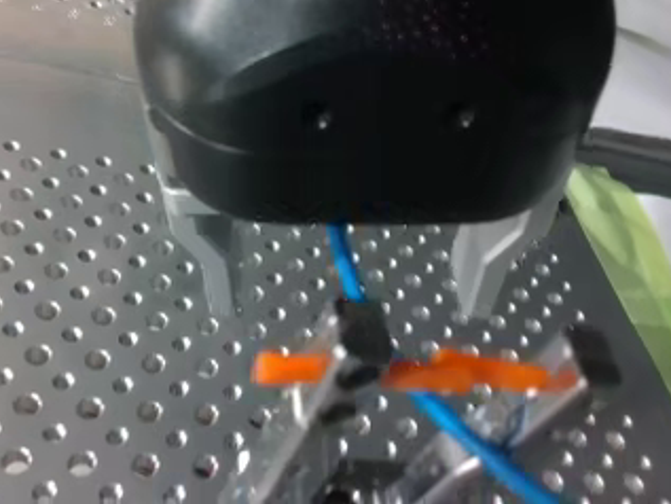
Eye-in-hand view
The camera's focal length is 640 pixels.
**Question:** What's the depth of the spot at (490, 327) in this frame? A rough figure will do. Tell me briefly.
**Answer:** Its depth is about 12 inches.

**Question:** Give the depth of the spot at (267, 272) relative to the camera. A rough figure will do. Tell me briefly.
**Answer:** Roughly 11 inches.

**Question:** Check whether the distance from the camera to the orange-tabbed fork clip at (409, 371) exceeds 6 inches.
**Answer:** No

